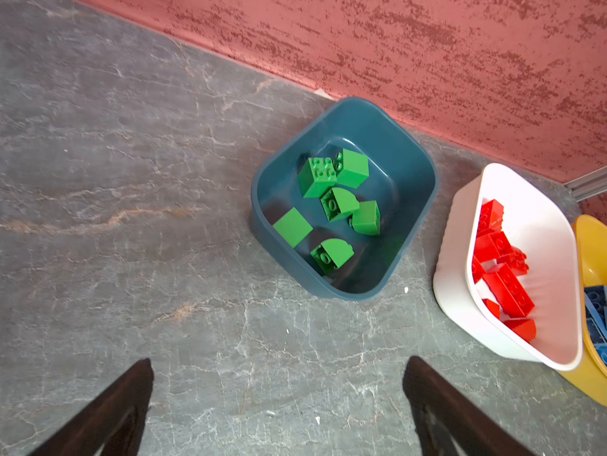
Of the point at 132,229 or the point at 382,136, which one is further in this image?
the point at 382,136

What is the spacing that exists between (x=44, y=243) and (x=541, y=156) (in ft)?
2.71

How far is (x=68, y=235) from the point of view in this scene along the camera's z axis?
22.3 centimetres

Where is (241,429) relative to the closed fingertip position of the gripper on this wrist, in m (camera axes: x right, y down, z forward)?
(-0.046, 0.117, 0.130)

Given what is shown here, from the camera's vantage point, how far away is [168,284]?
0.24 meters

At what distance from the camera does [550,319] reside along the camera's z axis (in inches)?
14.43

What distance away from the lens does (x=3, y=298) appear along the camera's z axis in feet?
0.62

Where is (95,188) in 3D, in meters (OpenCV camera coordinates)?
(-0.218, -0.039, 0.246)

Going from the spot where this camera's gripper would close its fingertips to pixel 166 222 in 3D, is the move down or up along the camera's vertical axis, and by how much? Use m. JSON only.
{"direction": "up", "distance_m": 0.056}

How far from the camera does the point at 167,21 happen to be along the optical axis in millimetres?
367

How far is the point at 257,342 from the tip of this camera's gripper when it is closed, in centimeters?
17.5

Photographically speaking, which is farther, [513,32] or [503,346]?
[513,32]

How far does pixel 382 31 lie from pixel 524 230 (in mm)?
372

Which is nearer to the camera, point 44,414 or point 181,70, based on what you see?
point 44,414

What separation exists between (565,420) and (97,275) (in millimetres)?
580

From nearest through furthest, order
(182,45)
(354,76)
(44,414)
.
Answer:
(44,414), (182,45), (354,76)

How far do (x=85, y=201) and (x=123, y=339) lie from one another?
0.445ft

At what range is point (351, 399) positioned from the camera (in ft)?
0.89

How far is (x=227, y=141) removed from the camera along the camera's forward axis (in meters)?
0.33

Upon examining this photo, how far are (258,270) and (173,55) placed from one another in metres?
0.31

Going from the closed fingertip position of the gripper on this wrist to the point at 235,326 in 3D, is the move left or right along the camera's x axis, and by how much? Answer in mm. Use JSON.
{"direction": "left", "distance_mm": 59}

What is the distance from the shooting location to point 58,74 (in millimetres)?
273

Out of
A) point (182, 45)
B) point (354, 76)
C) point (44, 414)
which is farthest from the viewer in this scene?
point (354, 76)

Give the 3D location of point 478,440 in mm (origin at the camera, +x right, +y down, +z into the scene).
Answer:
(41, 47, 66)

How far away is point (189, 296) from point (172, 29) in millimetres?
385

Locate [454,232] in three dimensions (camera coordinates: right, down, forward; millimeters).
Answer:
(205, 6, 375)

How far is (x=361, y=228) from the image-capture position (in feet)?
1.11
